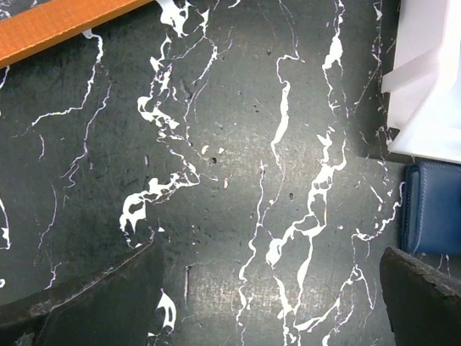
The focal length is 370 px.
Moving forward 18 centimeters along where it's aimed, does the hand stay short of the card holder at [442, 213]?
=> no
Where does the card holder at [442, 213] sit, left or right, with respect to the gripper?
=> right
